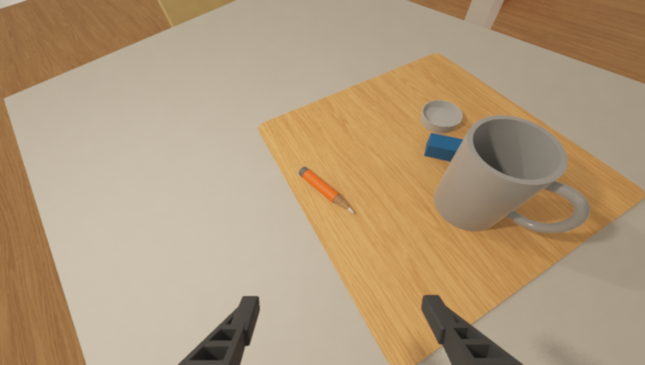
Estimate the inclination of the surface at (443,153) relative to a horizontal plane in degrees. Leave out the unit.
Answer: 90
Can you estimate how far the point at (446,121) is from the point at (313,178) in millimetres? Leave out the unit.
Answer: 222
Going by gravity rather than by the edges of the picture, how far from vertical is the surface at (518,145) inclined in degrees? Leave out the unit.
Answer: 1
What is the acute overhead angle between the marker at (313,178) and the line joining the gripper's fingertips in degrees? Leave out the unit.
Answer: 45
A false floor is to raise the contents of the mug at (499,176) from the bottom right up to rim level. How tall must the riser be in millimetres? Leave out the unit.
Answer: 103
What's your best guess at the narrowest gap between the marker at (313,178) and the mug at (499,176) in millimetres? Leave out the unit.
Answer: 101
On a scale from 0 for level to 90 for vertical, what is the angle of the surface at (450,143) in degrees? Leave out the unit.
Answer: 0
